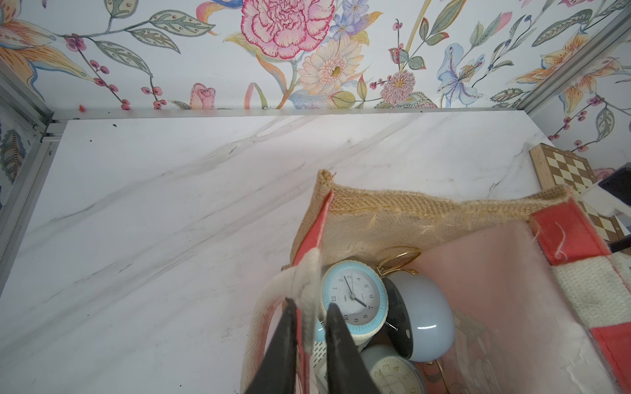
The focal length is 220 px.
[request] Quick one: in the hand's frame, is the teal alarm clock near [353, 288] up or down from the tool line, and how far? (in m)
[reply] down 0.121 m
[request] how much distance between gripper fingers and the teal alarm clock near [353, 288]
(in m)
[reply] 0.176 m
